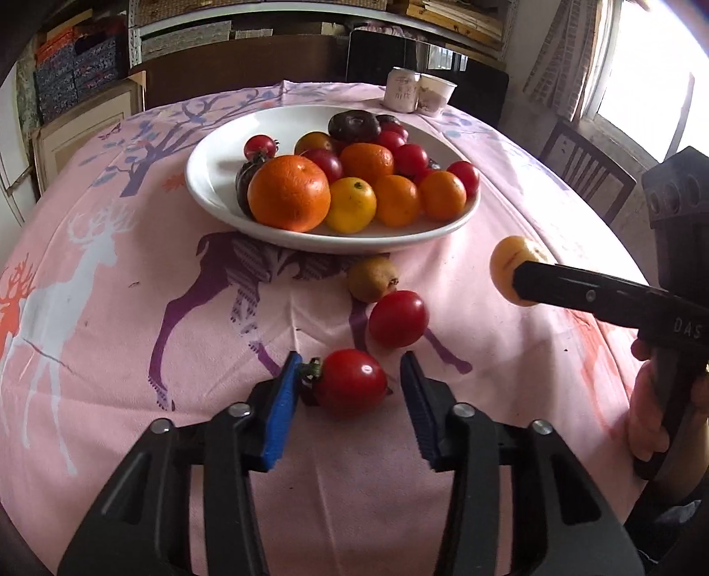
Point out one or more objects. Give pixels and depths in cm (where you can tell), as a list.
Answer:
- small brownish fruit [371, 278]: 14.5 cm
- white bowl [212, 186]
- red tomato [352, 383]: 10.5 cm
- chair [584, 173]

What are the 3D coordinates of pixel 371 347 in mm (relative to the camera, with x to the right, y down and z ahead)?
(11, 29, 143)

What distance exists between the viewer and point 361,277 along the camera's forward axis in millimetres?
146

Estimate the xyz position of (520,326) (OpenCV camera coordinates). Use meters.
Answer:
(0.118, 0.024, 0.163)

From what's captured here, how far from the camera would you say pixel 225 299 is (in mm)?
148

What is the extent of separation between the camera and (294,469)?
9.9cm

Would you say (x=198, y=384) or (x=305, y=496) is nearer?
(x=305, y=496)

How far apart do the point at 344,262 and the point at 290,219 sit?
5.3 centimetres

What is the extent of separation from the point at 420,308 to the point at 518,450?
0.08m

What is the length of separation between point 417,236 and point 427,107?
1.494 feet

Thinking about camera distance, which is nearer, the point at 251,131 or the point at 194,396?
the point at 194,396

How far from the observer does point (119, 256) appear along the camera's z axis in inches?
6.00

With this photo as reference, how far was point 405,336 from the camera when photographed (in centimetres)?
13.1

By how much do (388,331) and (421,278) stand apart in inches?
2.38

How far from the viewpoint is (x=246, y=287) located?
0.504 ft

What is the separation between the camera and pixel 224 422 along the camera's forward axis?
6.8 centimetres

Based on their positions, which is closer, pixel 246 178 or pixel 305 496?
pixel 305 496

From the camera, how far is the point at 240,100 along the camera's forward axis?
39.5cm
